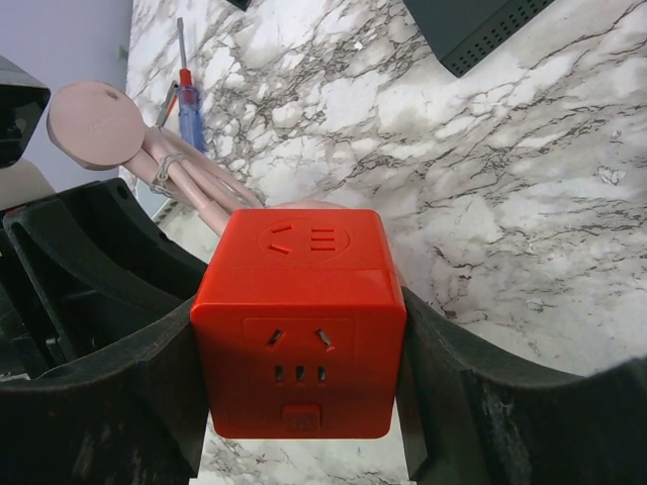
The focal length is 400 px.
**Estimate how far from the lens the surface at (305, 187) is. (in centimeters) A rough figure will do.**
The camera is 32 cm from the surface at (305, 187).

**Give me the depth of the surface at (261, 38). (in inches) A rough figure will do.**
15 in.

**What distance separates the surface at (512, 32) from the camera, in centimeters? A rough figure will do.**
Somewhere near 21 cm.

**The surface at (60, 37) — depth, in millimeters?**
The depth is 604 mm.

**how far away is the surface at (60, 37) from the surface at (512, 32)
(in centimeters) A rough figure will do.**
~68 cm

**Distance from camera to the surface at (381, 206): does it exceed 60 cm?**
No

